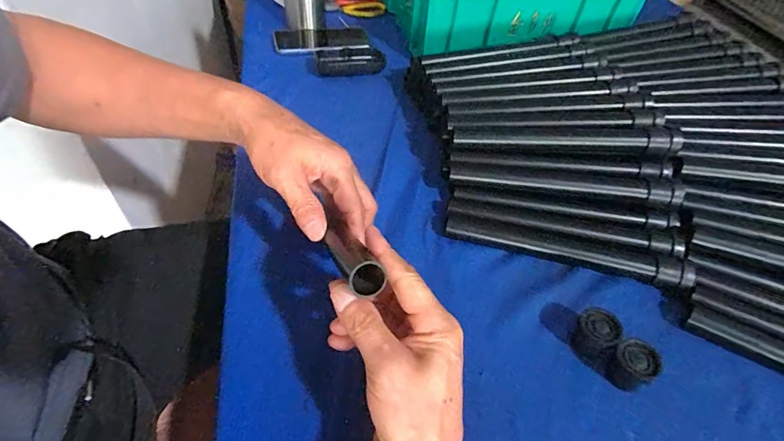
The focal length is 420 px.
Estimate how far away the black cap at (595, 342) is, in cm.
37.0
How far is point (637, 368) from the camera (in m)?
0.337
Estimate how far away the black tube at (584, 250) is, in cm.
44.5
